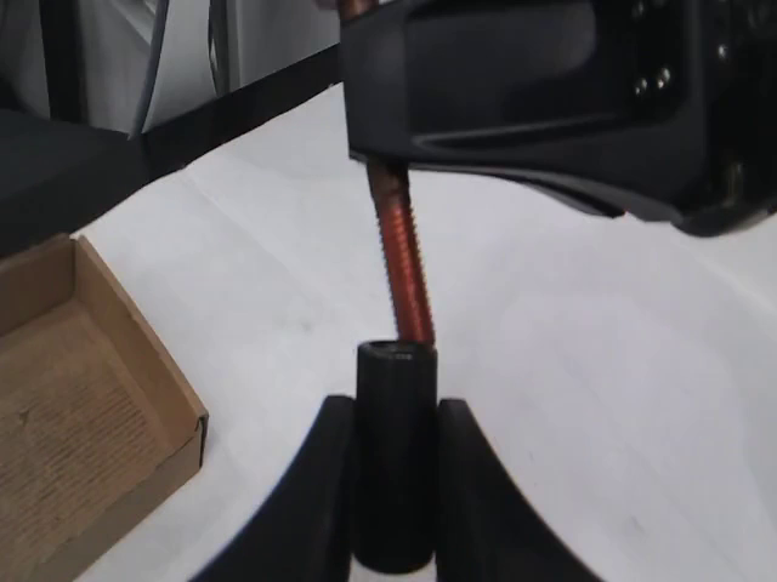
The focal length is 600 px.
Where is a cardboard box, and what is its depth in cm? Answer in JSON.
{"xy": [136, 353], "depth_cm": 30.7}
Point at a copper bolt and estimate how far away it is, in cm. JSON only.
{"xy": [400, 274], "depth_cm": 12.2}
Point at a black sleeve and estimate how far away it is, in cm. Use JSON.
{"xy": [395, 479], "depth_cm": 10.7}
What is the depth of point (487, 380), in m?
0.37
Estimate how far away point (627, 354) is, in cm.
40.2
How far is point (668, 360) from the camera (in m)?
0.41
